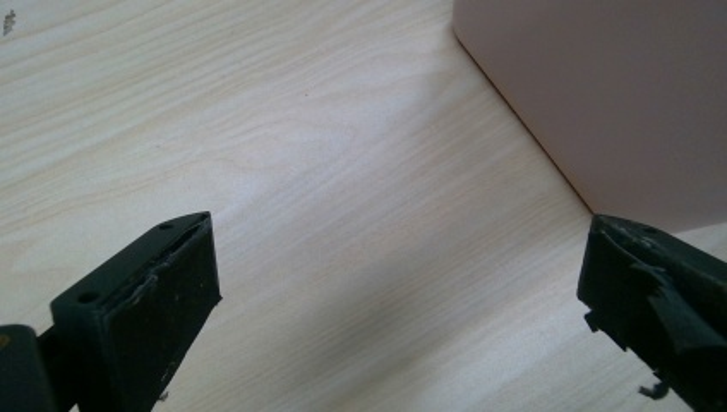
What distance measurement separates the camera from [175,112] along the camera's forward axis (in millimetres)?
182

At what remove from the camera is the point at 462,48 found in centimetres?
19.2

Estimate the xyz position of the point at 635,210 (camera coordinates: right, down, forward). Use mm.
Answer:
(105, 2, 142)

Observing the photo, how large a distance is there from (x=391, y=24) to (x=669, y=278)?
0.174m

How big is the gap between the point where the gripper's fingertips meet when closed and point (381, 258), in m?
0.051

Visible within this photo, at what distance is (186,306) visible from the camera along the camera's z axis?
0.252 ft

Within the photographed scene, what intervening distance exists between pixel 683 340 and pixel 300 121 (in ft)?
0.522

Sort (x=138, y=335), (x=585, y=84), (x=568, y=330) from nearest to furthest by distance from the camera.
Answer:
(x=138, y=335), (x=585, y=84), (x=568, y=330)

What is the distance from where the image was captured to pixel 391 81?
18.6 cm

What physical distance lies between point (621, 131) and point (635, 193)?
0.99 inches

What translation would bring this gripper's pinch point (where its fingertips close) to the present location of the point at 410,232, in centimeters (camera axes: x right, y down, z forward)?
(1.1, 0.4, 5.2)

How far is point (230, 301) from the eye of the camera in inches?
6.21

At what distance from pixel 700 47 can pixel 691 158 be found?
3.4 cm

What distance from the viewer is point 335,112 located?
0.182 metres

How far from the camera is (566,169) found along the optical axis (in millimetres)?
166

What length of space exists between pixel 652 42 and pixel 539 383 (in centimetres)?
12.6

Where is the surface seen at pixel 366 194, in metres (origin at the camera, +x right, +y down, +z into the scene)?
(0.001, -0.005, 0.170)

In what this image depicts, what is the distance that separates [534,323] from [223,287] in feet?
0.432

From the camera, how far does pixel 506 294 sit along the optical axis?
6.23 inches

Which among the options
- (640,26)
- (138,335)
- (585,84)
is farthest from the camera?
(585,84)

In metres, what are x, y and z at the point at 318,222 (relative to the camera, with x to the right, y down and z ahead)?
(-0.020, 0.007, 0.167)

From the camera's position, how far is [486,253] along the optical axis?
0.163 metres

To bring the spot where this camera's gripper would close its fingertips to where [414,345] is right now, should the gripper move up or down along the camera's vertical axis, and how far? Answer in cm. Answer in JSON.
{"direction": "down", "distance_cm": 5.0}

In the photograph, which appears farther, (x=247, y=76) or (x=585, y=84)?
(x=247, y=76)

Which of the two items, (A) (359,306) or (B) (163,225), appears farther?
(A) (359,306)

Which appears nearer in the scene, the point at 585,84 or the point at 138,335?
the point at 138,335

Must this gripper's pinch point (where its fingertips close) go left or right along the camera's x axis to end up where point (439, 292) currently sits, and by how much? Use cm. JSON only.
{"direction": "right", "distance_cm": 2.3}
